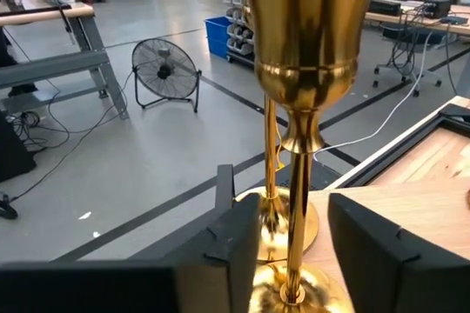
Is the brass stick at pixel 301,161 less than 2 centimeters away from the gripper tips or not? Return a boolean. False
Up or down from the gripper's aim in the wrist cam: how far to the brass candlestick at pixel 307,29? Jog 6.1 centimeters up.
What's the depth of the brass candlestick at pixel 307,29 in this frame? Depth: 5.8 centimeters.
